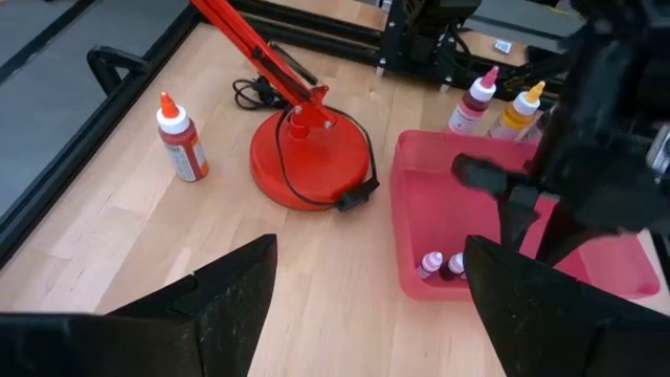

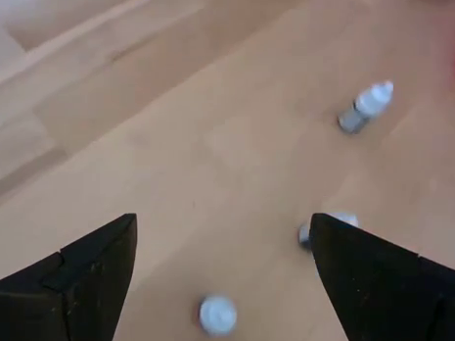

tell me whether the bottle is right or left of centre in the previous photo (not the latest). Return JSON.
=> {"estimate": "left"}
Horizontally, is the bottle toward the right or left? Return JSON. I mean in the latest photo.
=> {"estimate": "right"}
